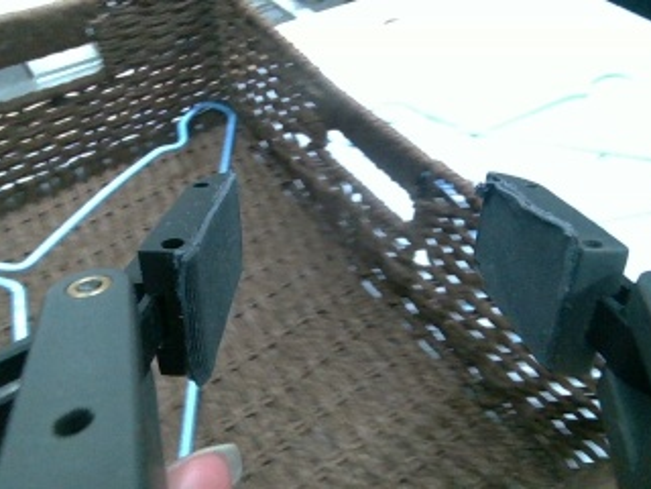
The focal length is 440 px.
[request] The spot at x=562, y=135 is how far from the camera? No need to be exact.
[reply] 40 centimeters
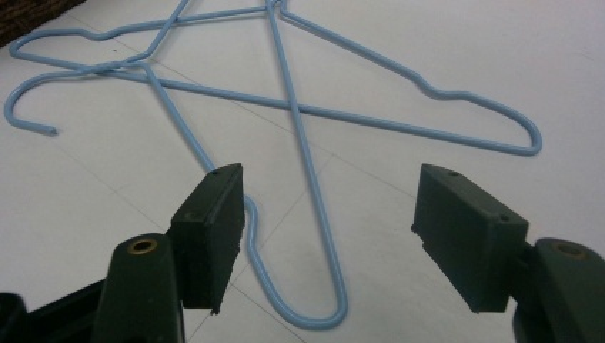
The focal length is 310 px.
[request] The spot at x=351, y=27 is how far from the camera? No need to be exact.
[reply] 25 centimeters
